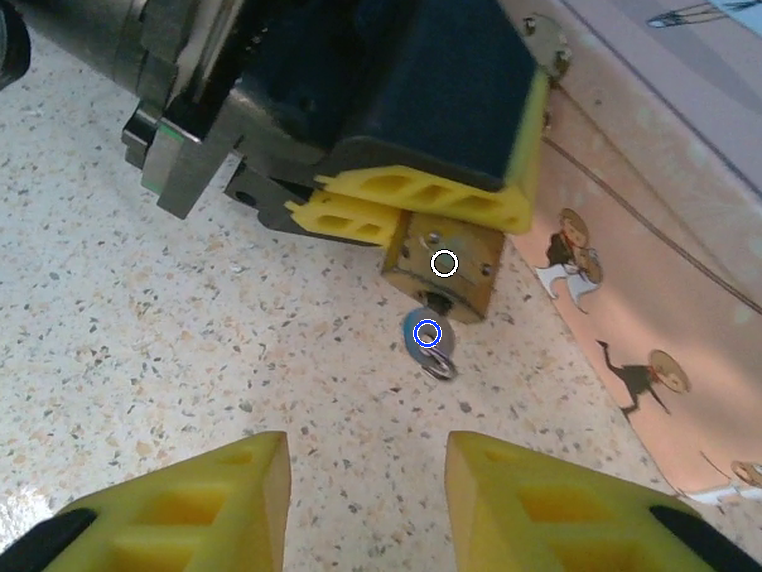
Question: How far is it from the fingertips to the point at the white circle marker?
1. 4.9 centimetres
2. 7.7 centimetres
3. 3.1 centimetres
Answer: 1.

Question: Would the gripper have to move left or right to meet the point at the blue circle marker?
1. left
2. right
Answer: 2.

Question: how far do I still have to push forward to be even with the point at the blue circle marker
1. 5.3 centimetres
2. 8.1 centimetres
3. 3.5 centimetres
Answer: 3.

